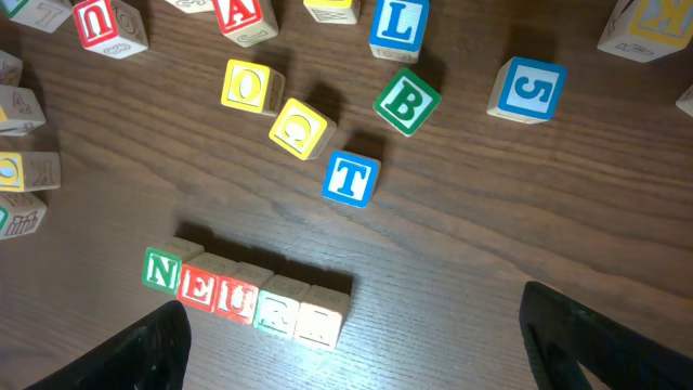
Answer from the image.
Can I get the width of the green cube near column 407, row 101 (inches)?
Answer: 1.2
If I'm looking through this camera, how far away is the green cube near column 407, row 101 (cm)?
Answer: 20.8
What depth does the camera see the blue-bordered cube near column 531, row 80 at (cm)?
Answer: 19.4
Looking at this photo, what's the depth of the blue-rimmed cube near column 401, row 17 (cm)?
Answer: 20.3
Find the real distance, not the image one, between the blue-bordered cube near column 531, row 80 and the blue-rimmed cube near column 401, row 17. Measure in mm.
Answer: 81
